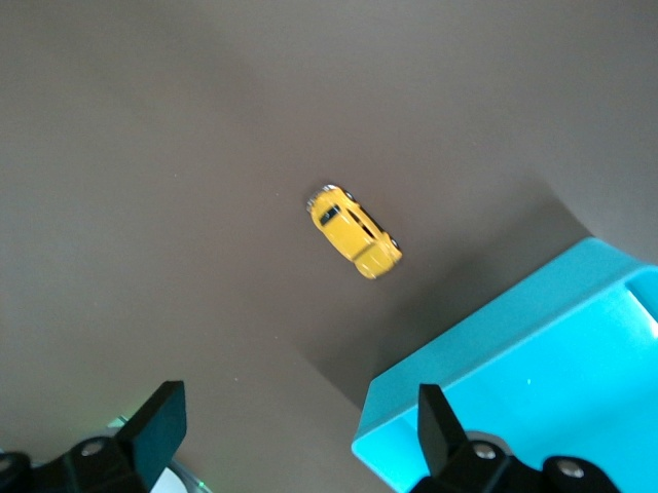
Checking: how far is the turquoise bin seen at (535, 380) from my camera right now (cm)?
45.7
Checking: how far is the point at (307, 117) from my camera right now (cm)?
39.5
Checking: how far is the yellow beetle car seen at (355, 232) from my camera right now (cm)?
40.5
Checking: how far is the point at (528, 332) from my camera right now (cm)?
33.7
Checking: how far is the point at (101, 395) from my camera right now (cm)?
58.0
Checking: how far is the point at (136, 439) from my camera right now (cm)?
11.3
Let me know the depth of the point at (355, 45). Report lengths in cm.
36.6
